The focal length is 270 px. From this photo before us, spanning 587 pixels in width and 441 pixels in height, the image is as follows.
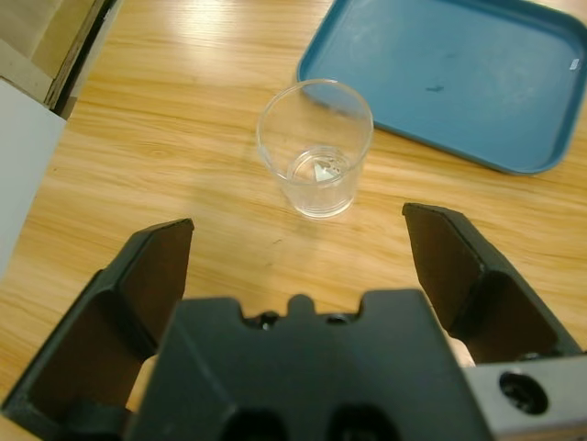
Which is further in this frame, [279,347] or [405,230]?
[405,230]

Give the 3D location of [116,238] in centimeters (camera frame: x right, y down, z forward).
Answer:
(-18.7, 0.0, 27.6)

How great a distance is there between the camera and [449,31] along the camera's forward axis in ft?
0.842

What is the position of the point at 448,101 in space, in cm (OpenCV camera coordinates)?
(13.4, -12.3, 24.4)

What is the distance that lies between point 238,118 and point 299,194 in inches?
5.30

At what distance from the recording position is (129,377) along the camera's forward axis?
0.080 m

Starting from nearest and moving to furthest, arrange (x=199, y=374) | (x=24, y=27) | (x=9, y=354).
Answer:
(x=199, y=374) < (x=9, y=354) < (x=24, y=27)

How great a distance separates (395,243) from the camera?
0.229 metres

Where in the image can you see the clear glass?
(314,148)

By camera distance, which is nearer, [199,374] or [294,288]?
[199,374]

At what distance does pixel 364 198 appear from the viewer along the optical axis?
0.241 meters

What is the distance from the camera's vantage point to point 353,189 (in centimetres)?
22.1

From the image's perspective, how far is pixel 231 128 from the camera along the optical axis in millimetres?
278

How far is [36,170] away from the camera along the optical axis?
34.1cm

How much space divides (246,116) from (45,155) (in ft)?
0.943

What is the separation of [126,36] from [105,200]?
213mm

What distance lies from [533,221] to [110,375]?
280 millimetres

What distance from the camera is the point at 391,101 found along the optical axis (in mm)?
253
